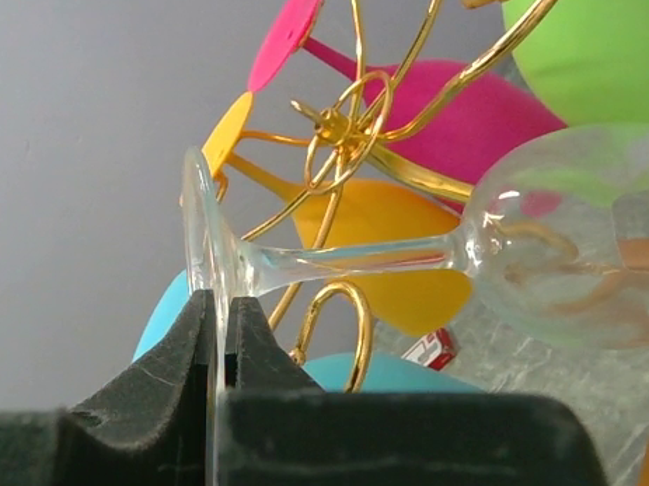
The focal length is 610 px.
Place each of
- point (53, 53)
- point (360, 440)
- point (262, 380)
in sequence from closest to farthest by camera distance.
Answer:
point (360, 440)
point (262, 380)
point (53, 53)

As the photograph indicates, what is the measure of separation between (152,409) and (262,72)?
0.276 meters

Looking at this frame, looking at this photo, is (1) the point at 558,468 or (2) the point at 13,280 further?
(2) the point at 13,280

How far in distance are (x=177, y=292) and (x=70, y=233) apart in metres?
0.410

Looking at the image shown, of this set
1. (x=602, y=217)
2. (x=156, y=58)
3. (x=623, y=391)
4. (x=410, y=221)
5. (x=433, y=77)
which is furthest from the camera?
(x=156, y=58)

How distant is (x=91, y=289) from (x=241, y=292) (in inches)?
21.62

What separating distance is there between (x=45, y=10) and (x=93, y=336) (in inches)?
13.85

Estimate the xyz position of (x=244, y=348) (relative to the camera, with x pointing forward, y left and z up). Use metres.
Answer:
(0.102, 0.014, -0.018)

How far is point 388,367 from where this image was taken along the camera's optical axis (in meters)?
0.292

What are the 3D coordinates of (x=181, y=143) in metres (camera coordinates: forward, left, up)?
(0.668, 0.161, 0.112)

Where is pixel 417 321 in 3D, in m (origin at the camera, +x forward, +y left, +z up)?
(0.376, -0.054, -0.047)

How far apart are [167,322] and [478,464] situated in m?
0.255

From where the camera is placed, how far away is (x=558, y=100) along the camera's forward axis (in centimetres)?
28.8

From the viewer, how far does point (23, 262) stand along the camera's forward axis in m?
0.614

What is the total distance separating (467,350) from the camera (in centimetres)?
61.5

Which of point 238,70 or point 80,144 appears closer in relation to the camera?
point 80,144

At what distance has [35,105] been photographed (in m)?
0.601

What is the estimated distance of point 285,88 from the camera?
0.710 metres

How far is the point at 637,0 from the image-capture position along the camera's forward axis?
0.255m

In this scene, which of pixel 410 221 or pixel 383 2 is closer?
pixel 410 221

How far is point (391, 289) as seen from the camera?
363mm

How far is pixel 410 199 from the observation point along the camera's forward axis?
36.7 cm

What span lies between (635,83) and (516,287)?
0.143 m
